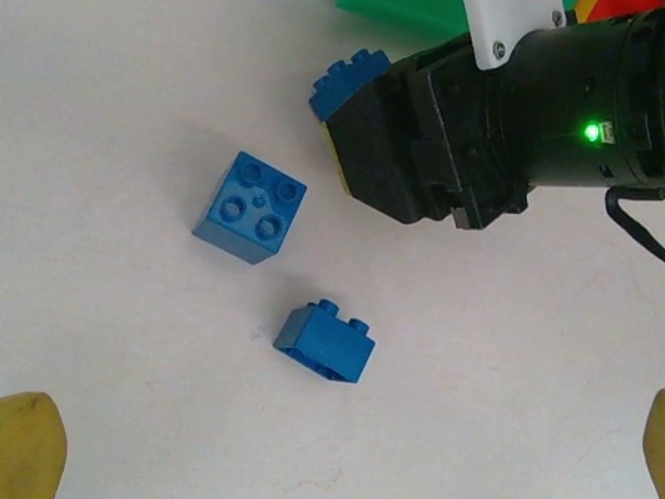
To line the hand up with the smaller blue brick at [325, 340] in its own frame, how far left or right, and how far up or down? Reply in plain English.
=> It's 0.010 metres left and 0.081 metres down.
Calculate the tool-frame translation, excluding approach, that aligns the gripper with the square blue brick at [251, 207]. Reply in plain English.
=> The gripper should go 0.039 metres left and 0.029 metres down.
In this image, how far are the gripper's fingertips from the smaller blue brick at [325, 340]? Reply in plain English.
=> Roughly 0.146 metres.
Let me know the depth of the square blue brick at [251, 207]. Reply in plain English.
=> 0.231 metres from the camera.
